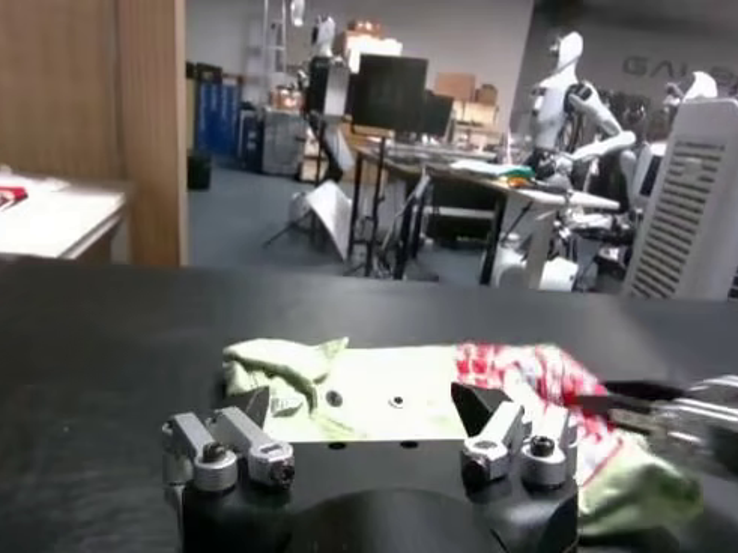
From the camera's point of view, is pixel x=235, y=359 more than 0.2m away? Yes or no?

yes

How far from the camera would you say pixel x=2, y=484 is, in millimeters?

278mm

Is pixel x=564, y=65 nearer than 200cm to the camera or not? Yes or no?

no

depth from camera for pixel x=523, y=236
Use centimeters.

332.6cm

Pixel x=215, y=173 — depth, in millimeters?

5932mm

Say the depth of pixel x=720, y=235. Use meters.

1.259m

